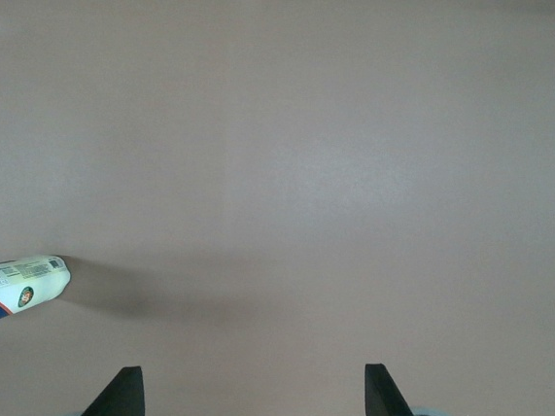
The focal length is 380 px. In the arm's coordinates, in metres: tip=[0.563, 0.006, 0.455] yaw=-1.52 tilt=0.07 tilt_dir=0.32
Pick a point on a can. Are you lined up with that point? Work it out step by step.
Can: pixel (3, 289)
Spot straight below the gripper: (275, 256)
Offset right in the image ≈ -0.329 m
Offset up in the image ≈ -0.017 m
Image right, in the arm's axes = (cos(yaw), sin(yaw)) = (cos(-1.52), sin(-1.52)) = (0.051, -0.999)
Image up, in the arm's axes = (-sin(yaw), cos(yaw)) = (0.999, 0.051)
Move = offset right × image right + offset up × image up = -0.329 × (0.051, -0.999) + (-0.017) × (0.999, 0.051) = (-0.034, 0.328) m
New position = tip + move = (0.563, 0.006) + (-0.034, 0.328) = (0.529, 0.334) m
Distance to move = √((-0.034)² + 0.328²) = 0.330 m
Lined up (within 0.02 m)? 0.330 ≥ 0.02, so no
